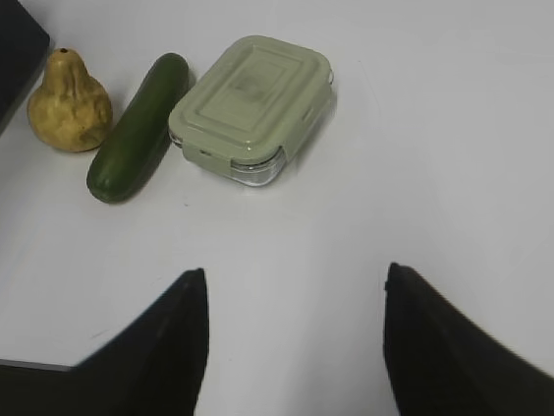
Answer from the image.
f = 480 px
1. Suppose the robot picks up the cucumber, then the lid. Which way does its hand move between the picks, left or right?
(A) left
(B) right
B
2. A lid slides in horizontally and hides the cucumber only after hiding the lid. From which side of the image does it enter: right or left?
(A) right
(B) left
A
